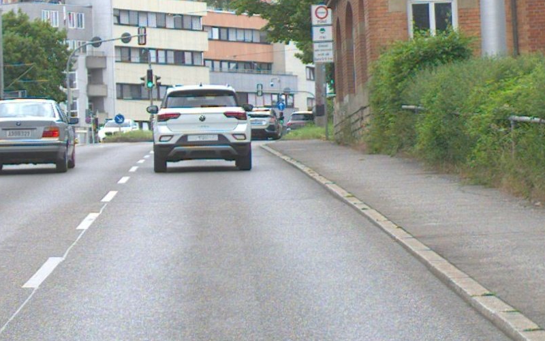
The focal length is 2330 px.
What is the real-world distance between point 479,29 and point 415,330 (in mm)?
29697

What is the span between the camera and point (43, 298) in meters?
16.6

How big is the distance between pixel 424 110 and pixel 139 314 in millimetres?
27927

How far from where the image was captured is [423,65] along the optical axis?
4381 centimetres

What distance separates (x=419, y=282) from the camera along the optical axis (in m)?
17.4

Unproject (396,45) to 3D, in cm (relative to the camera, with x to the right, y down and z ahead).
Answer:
(268, -268, 5033)

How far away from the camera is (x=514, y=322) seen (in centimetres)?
1421

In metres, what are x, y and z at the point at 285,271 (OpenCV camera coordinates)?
(0.10, 0.80, 18.56)

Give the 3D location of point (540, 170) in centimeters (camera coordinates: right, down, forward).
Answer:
(308, 0, 2696)

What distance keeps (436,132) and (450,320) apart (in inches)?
991

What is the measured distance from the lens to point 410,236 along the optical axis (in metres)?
21.9

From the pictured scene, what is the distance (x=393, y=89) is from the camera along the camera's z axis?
49.1 metres

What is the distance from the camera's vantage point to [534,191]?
1068 inches

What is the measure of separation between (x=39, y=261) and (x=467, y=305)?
5426 millimetres

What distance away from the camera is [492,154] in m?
33.2

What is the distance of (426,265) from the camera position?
740 inches
